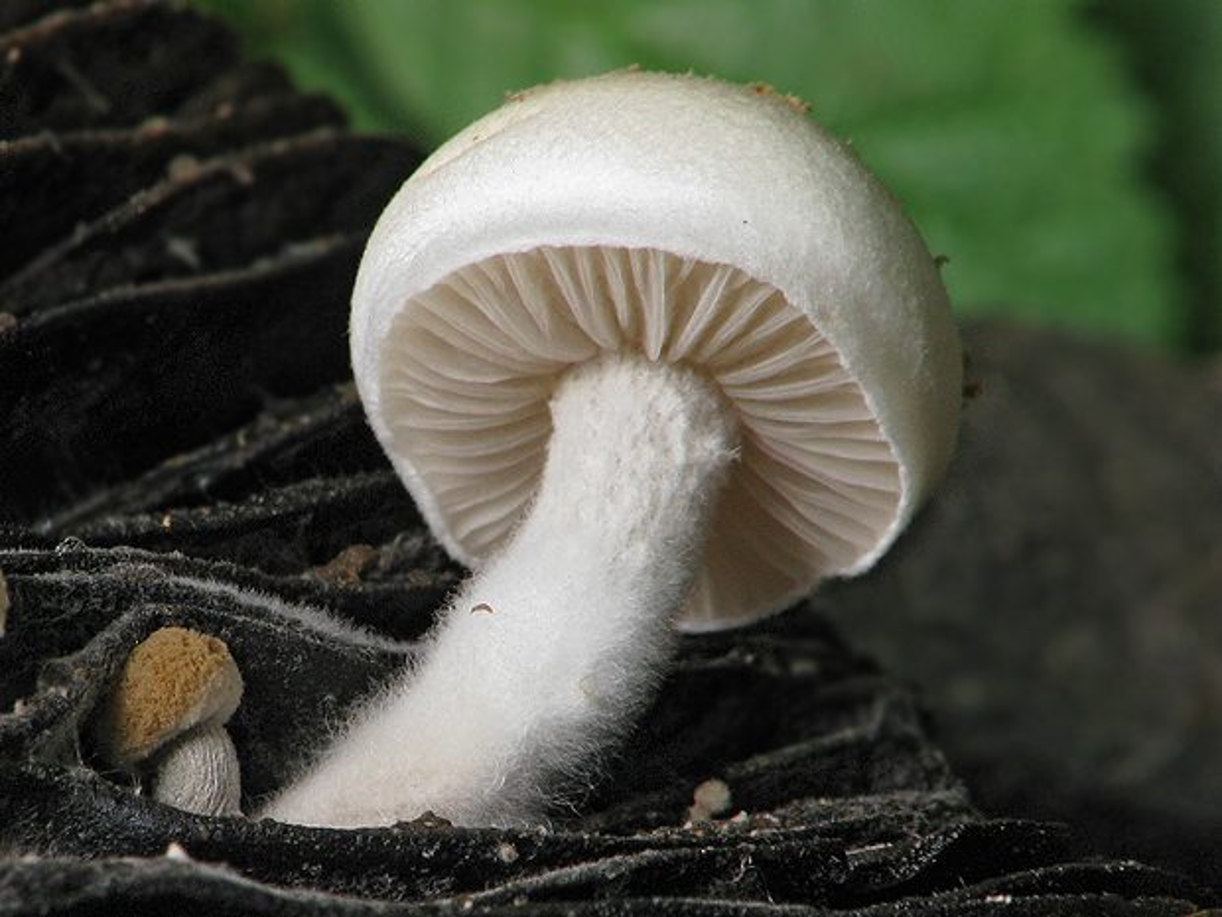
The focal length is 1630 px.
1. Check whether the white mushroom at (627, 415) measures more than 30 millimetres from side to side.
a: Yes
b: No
b
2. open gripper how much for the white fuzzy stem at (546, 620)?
5 millimetres
